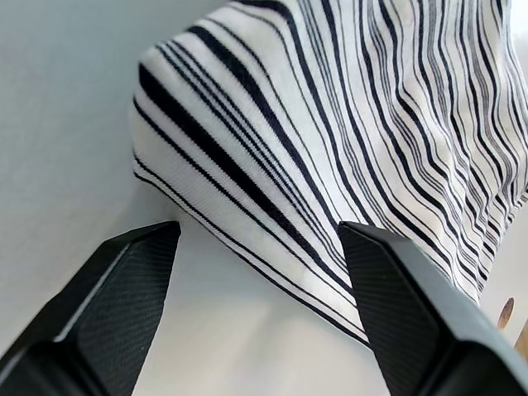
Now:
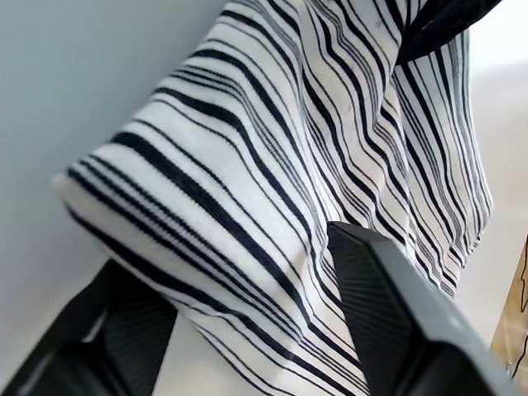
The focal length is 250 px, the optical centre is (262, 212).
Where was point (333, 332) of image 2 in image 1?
hidden
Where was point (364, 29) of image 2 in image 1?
out of view
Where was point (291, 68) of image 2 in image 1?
out of view
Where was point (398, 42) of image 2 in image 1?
out of view
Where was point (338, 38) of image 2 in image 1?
out of view
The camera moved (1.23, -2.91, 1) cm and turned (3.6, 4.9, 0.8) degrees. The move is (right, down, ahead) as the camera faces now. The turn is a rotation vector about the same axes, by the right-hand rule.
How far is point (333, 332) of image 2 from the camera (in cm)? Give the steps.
Match in image 1: hidden, so can't triangulate
Estimated depth ≈ 12.3 cm
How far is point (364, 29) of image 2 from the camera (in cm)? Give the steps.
Match in image 1: out of view, so can't triangulate
Estimated depth ≈ 10.8 cm
